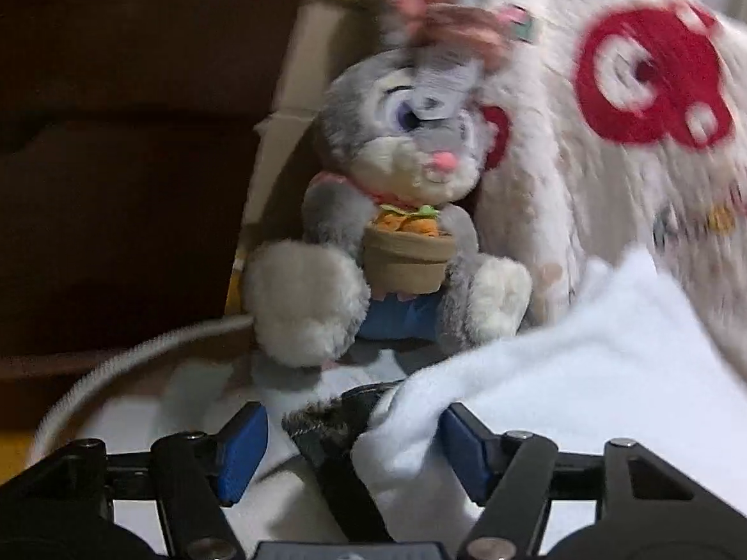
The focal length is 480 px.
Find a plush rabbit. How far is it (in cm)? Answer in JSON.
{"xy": [386, 259], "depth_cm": 46.0}
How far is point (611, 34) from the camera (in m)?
0.499
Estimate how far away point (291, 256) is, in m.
0.423
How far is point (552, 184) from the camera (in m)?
0.545
